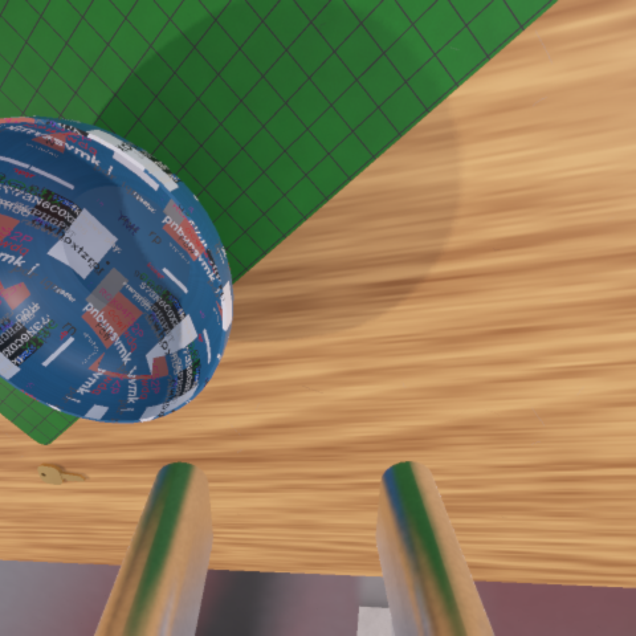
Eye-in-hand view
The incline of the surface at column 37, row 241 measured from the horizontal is 34°.
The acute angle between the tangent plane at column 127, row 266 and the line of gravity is 90°.
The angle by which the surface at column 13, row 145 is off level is 59°.
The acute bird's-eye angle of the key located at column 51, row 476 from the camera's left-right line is 1°.
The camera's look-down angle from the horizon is 60°.
